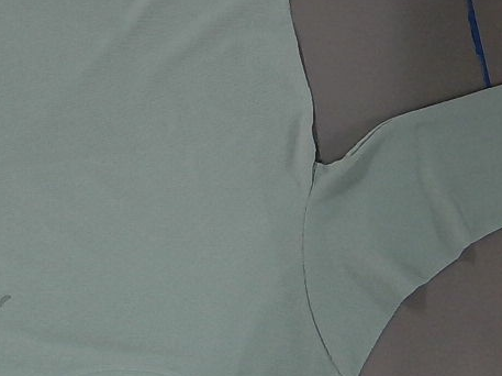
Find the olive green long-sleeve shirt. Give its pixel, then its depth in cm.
(97, 202), 81.6 cm
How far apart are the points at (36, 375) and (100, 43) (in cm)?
36.8
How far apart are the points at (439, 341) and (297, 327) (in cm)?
14.8
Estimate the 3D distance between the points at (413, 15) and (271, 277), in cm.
37.0
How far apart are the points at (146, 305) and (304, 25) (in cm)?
37.6
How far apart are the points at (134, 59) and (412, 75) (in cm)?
32.9
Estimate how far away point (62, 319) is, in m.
0.767
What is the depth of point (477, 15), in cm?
93.8
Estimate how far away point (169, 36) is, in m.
0.905
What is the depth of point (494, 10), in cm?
94.4
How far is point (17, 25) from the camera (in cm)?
90.4
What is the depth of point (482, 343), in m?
0.778
